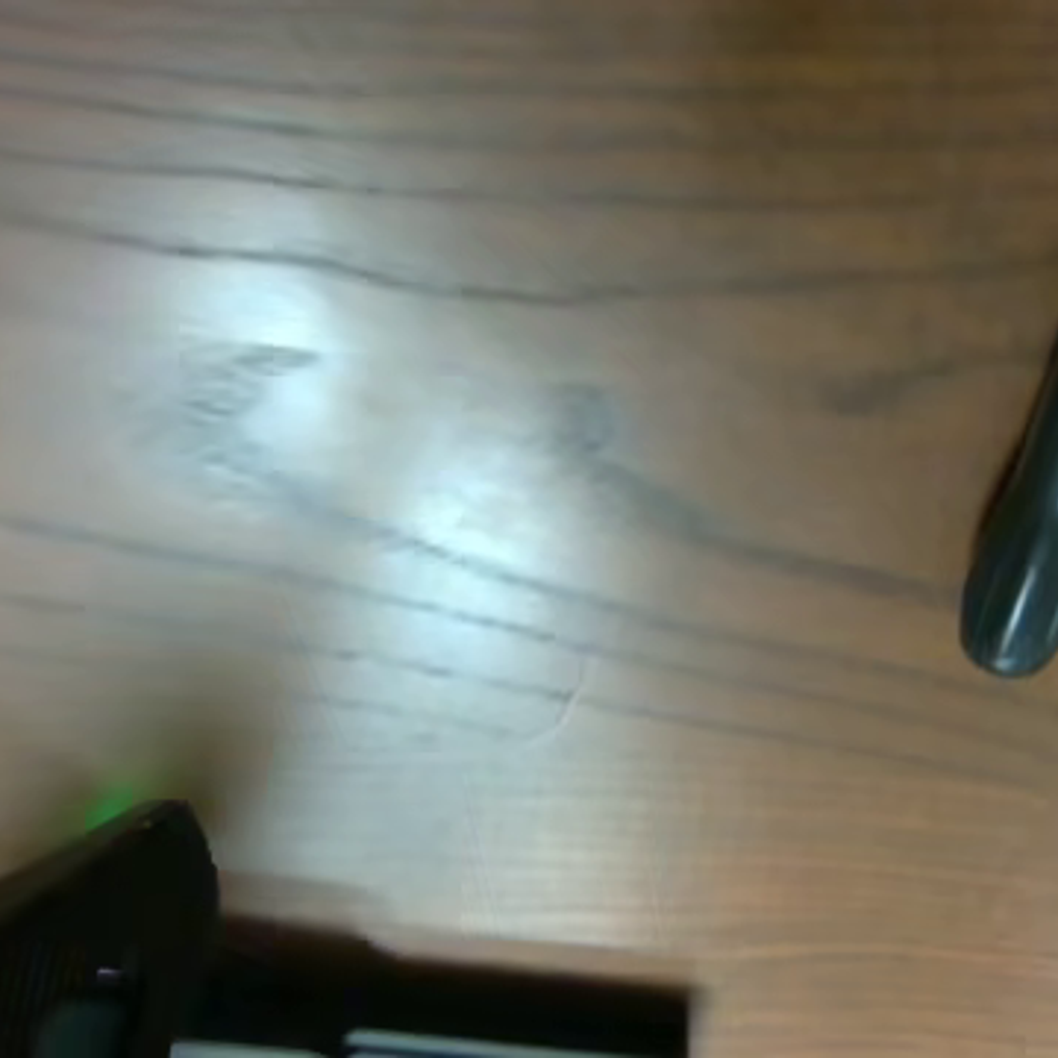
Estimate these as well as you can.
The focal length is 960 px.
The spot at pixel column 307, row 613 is 0.0 centimeters above the table.
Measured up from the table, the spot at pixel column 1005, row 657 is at 2.0 centimeters.
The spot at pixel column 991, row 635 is 1.8 centimeters above the table.
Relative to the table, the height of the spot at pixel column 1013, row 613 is 1.9 centimeters.
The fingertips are 10.3 centimeters off the table.
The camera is 16.3 centimeters above the table.
